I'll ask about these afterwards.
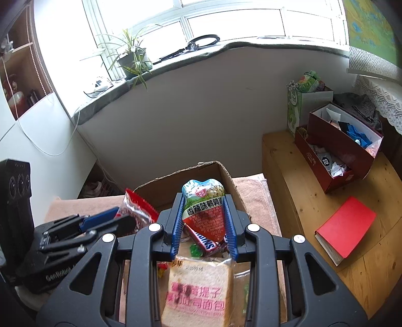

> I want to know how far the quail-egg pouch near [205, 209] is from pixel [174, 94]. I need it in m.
Roughly 0.585 m.
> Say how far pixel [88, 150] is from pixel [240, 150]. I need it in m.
Roughly 0.896 m.
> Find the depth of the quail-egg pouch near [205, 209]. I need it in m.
Roughly 0.107 m.
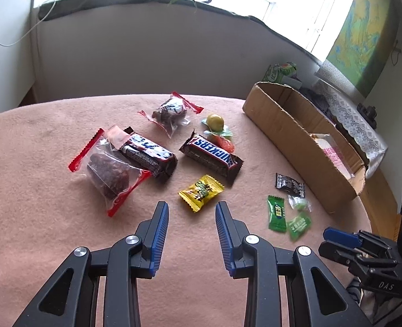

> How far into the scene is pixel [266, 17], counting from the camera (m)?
Roughly 1.185 m.
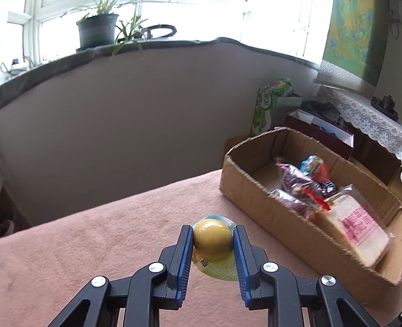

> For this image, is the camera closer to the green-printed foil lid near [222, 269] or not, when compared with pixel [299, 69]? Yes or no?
Yes.
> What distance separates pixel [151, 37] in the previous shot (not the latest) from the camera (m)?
Roughly 0.515 m.
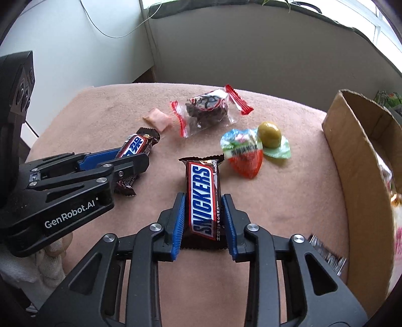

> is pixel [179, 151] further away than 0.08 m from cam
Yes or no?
Yes.
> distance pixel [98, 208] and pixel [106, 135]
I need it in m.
Roughly 0.157 m.
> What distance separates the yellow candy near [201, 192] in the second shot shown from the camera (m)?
Roughly 0.179 m.
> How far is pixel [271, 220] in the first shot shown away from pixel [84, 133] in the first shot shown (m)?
Roughly 0.941 m.
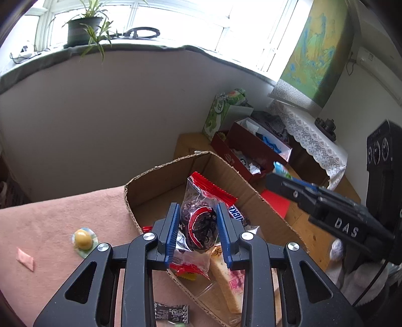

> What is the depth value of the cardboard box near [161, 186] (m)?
Roughly 0.238 m.
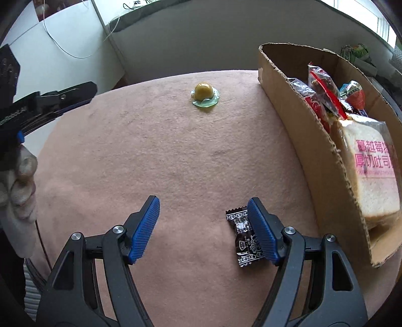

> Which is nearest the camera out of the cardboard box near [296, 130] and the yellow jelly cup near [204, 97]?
The cardboard box.
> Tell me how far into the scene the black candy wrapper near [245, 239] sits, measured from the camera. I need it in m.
Roughly 0.106 m.
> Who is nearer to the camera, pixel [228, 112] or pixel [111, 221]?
Pixel [111, 221].
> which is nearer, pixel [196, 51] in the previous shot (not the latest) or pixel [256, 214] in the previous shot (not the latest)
Pixel [256, 214] in the previous shot (not the latest).
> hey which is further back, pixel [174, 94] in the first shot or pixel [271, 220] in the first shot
Pixel [174, 94] in the first shot.
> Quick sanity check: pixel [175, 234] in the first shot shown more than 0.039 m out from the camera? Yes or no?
Yes.
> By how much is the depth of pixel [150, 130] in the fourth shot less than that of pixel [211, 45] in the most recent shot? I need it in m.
0.372 m.
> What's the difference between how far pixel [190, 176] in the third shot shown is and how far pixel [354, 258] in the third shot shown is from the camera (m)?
Roughly 0.800 m.
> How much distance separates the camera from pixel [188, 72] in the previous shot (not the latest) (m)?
Roughly 0.568 m.
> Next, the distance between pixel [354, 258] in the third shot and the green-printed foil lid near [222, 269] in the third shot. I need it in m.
Roughly 0.124 m.
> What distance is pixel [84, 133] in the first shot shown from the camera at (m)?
Roughly 0.689 m.
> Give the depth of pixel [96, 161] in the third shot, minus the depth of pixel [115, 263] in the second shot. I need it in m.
0.566 m.
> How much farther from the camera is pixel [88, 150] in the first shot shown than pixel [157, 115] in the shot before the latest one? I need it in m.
0.103 m.
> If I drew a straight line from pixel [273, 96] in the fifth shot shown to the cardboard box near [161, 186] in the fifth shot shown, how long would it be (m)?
Roughly 0.984 m.
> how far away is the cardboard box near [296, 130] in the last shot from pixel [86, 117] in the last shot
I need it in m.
Roughly 0.380 m.
